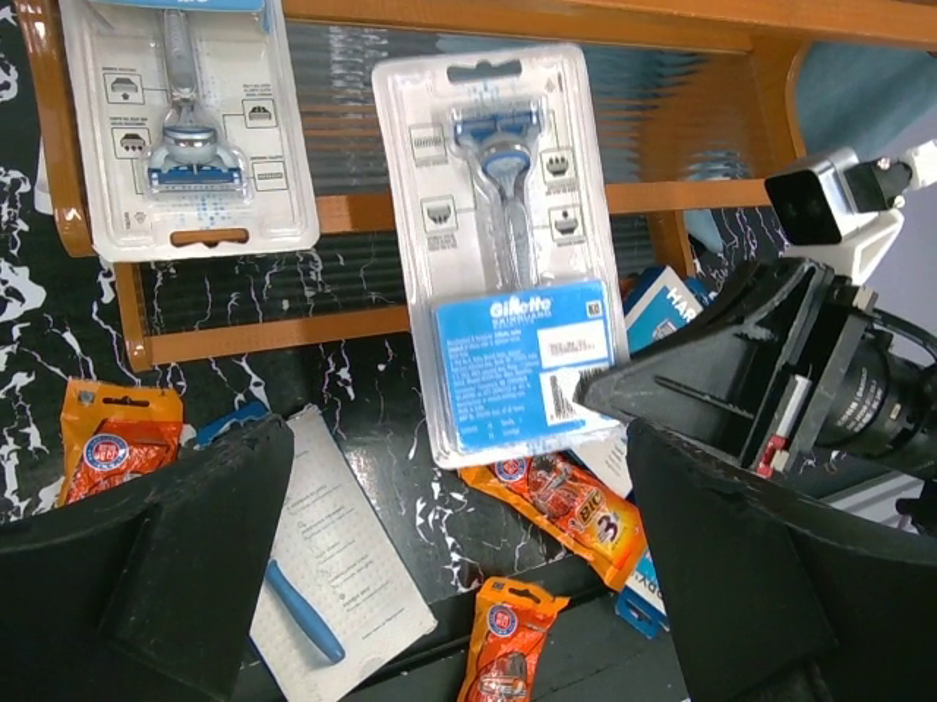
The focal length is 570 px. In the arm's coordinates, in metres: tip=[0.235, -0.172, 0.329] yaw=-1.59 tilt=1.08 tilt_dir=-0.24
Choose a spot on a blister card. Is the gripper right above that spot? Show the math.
Blister card: pixel (489, 132)
Spot straight below the gripper: (318, 443)
Error right in the image: about 0.041 m
Error up in the image: about 0.138 m
Image right, in the arm's axes = (cos(yaw), sin(yaw)) = (cos(-1.59), sin(-1.59)) = (-0.019, -1.000)
Image up, in the arm's axes = (-sin(yaw), cos(yaw)) = (1.000, -0.019)
Move = error right * image right + error up * image up = 0.041 * (-0.019, -1.000) + 0.138 * (1.000, -0.019) = (0.137, -0.044) m
Goal = tip + move = (0.235, -0.172) + (0.137, -0.044) = (0.372, -0.216) m
Length of the move = sqrt(0.137^2 + (-0.044)^2) = 0.144 m
Lined up (within 0.02 m)? 0.144 >= 0.02, so no
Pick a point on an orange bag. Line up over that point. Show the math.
Orange bag: pixel (548, 489)
Spot straight below the gripper: (318, 443)
Error right in the image: about 0.191 m
Error up in the image: about -0.035 m
Image right, in the arm's axes = (cos(yaw), sin(yaw)) = (cos(-1.59), sin(-1.59)) = (-0.019, -1.000)
Image up, in the arm's axes = (-sin(yaw), cos(yaw)) = (1.000, -0.019)
Move = error right * image right + error up * image up = 0.191 * (-0.019, -1.000) + (-0.035) * (1.000, -0.019) = (-0.039, -0.190) m
Goal = tip + move = (0.235, -0.172) + (-0.039, -0.190) = (0.196, -0.362) m
Length of the move = sqrt((-0.039)^2 + (-0.190)^2) = 0.194 m
Lined up already (within 0.02 m)? 0.194 >= 0.02, so no
